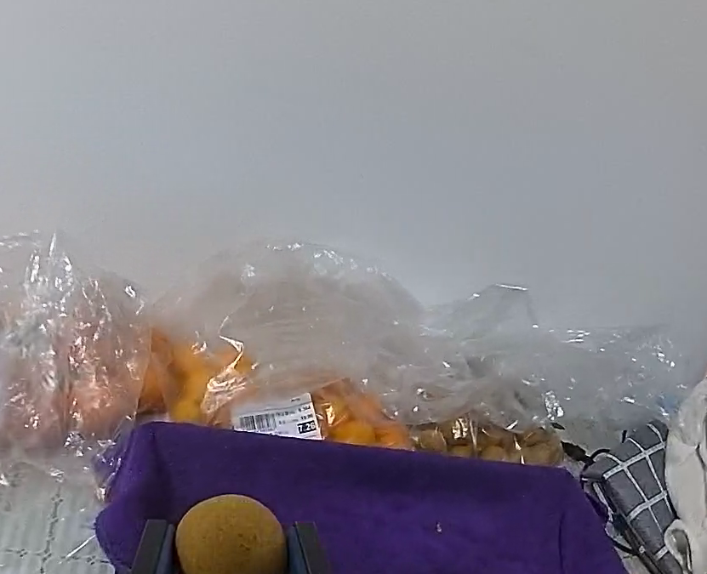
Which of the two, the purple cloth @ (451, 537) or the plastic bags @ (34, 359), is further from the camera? the purple cloth
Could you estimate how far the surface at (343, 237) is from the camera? 16 inches
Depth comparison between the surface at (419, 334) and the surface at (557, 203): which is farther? the surface at (557, 203)
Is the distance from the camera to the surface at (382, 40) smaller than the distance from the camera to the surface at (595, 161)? yep
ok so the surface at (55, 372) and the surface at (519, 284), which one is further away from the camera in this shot the surface at (519, 284)
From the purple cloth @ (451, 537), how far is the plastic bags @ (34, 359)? 12 inches
